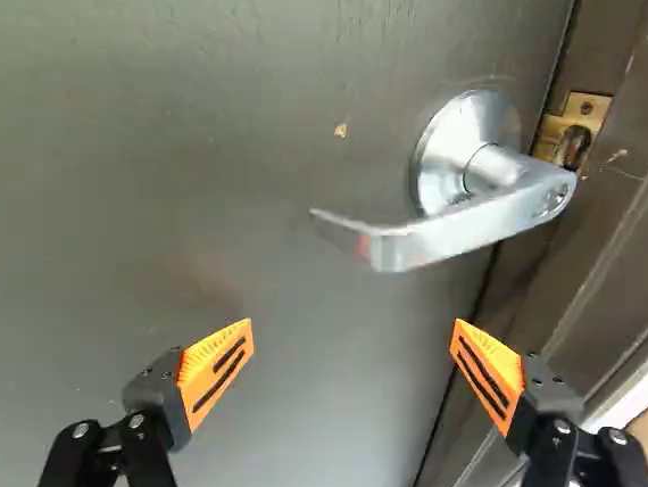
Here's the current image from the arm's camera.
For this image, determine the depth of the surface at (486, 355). 0.130 meters
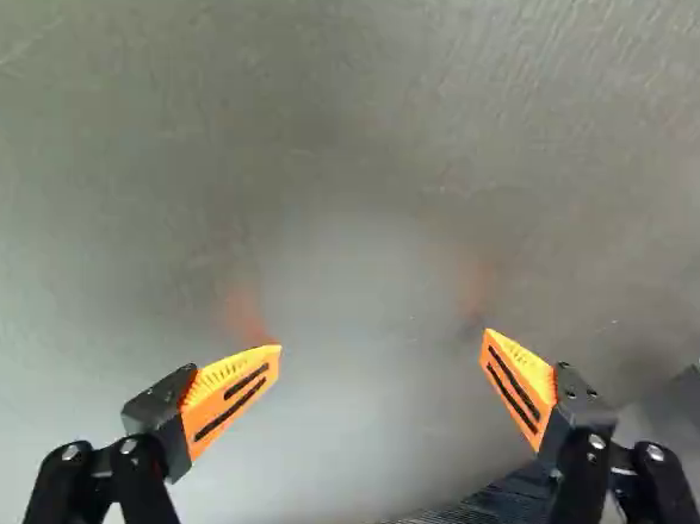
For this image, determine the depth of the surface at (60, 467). 0.095 meters
